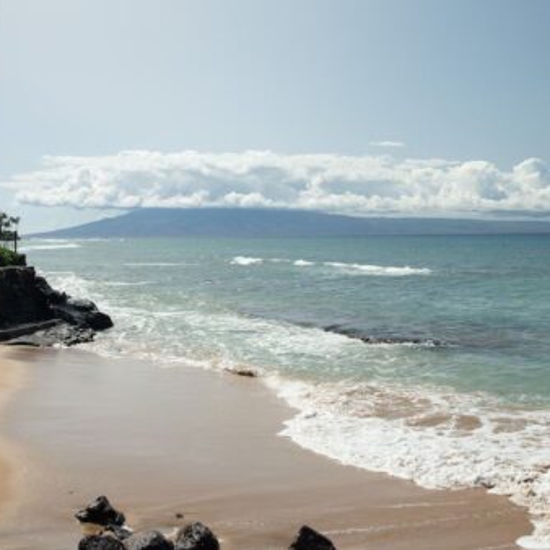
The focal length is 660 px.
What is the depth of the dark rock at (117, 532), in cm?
700.0
